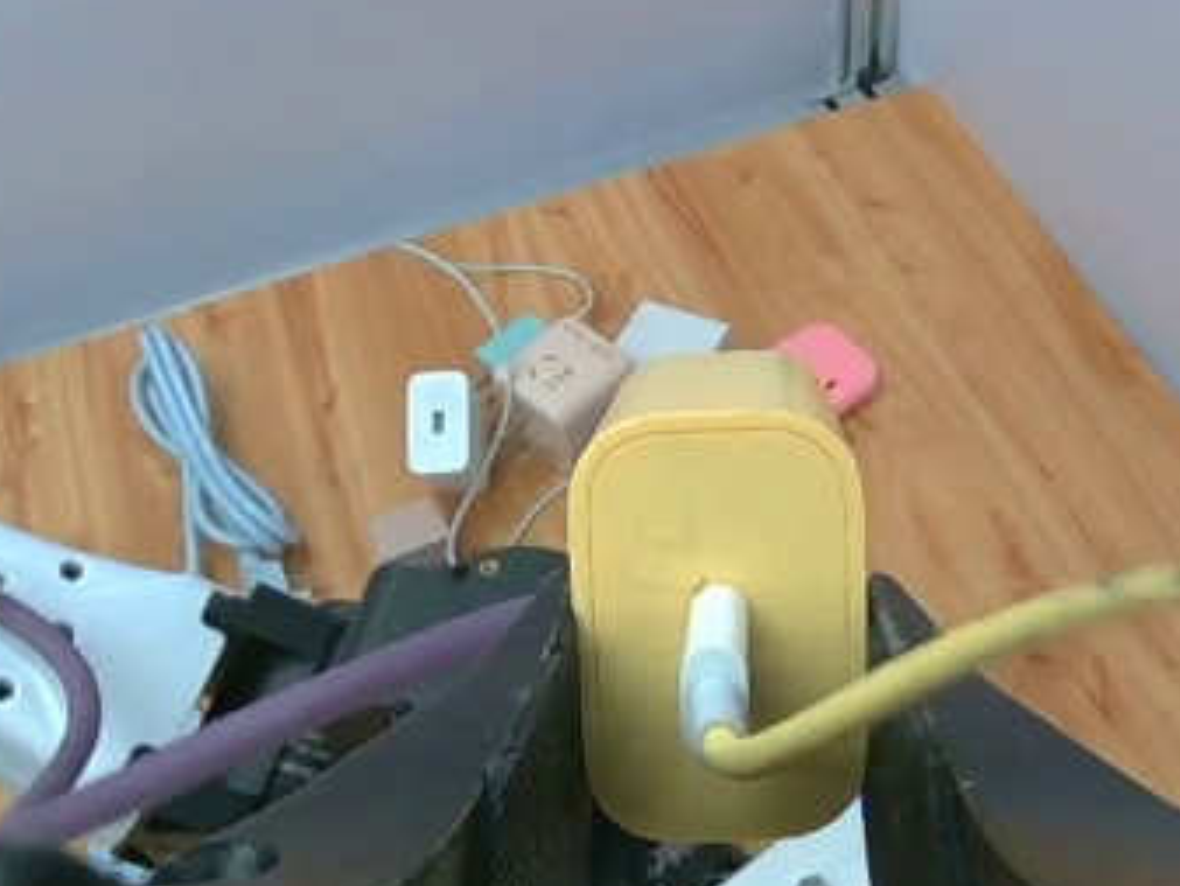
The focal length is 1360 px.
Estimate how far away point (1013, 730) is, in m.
0.10
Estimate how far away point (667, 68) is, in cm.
93.1
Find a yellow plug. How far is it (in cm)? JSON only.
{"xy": [716, 474], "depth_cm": 12.4}
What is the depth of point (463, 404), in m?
0.70
